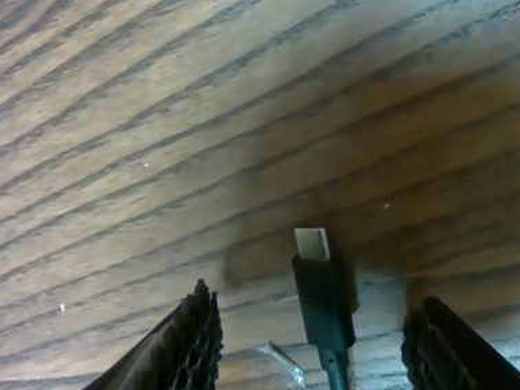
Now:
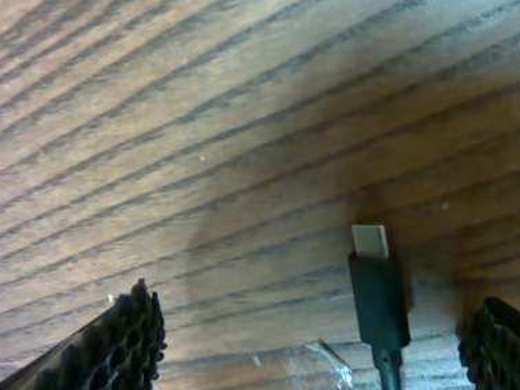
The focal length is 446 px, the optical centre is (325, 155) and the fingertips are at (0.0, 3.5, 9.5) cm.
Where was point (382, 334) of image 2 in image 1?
[327, 335]
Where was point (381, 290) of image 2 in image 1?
[324, 293]
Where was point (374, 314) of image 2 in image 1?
[318, 316]
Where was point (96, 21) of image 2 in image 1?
[33, 28]
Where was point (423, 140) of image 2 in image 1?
[359, 141]
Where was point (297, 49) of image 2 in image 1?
[234, 53]
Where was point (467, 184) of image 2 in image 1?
[405, 184]
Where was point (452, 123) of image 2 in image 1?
[388, 124]
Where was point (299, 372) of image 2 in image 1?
[252, 375]
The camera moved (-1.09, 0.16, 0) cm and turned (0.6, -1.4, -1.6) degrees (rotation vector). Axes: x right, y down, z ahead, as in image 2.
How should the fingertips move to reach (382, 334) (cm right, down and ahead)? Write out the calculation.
Same point in image 1: (327, 335)
Lens distortion: small
Corrected for the turn = (327, 335) rotated by (-0.6, 1.4, 1.6) degrees = (333, 341)
Shift in x = 333 − 382 = -49 px
Pixels from centre = 333 − 325 = 8 px
Depth = (focal length × move right − pixels from centre × move ahead) / shift = (446 × (-1.09) − 8 × 0) / (-49) = (-486.14 − 0) / (-49) = -486.14 / (-49) = 9.9 cm
Right of the camera = (x − centre x) × depth / focal length = (382 − 325) × 9.9 / 446 = 1.3 cm
Down from the camera = (y − centre y) × depth / focal length = (334 − 155) × 9.9 / 446 = 4.0 cm
From the fingertips = (right, down, depth) − fingertips = (1.3, 4.0, 9.9) − (0.0, 3.5, 9.5) = (1.3, 0.5, 0.4) cm
Between the fingers? yes
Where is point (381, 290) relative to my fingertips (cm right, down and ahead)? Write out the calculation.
Same point in image 1: (324, 293)
Lens distortion: small
Corrected for the turn = (324, 293) rotated by (-0.6, 1.4, 1.6) degrees = (331, 298)
Shift in x = 331 − 381 = -50 px
Pixels from centre = 331 − 325 = 6 px
Depth = (focal length × move right − pixels from centre × move ahead) / shift = (446 × (-1.09) − 6 × 0) / (-50) = (-486.14 − 0) / (-50) = -486.14 / (-50) = 9.7 cm
Right of the camera = (x − centre x) × depth / focal length = (381 − 325) × 9.7 / 446 = 1.2 cm
Down from the camera = (y − centre y) × depth / focal length = (290 − 155) × 9.7 / 446 = 2.9 cm
From the fingertips = (right, down, depth) − fingertips = (1.2, 2.9, 9.7) − (0.0, 3.5, 9.5) = (1.2, -0.6, 0.2) cm
Between the fingers? yes
